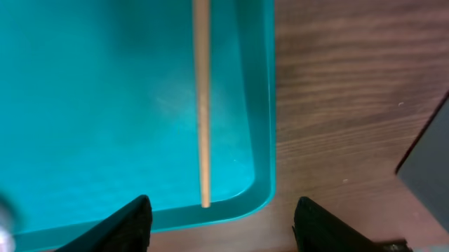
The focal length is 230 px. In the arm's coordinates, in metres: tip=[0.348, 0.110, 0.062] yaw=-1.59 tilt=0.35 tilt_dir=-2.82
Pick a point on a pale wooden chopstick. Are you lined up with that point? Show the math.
Pale wooden chopstick: pixel (201, 26)
Spot straight below the gripper: (210, 110)
Offset right in the picture ~ -0.002 m
Offset up in the picture ~ 0.051 m
Picture right, in the arm's axes = (cos(yaw), sin(yaw)) = (cos(-1.59), sin(-1.59)) = (-0.019, -1.000)
Picture up, in the arm's axes = (-sin(yaw), cos(yaw)) = (1.000, -0.019)
Move = offset right * picture right + offset up * picture up = -0.002 * (-0.019, -1.000) + 0.051 * (1.000, -0.019) = (0.051, 0.001) m
Target = tip + move = (0.348, 0.110) + (0.051, 0.001) = (0.399, 0.111) m
Length of the move = sqrt(0.051**2 + 0.001**2) = 0.051 m
Lined up (within 0.02 m)? 0.051 >= 0.02, so no
